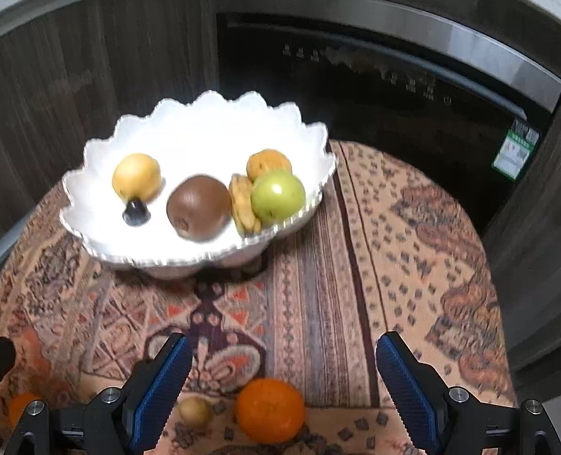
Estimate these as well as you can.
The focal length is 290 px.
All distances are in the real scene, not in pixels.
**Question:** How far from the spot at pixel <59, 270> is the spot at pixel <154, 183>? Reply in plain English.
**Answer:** About 0.146 meters apart.

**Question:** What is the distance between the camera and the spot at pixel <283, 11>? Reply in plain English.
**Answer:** About 0.385 meters from the camera.

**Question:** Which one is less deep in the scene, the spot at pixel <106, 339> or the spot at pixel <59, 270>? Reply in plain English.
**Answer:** Going with the spot at pixel <106, 339>.

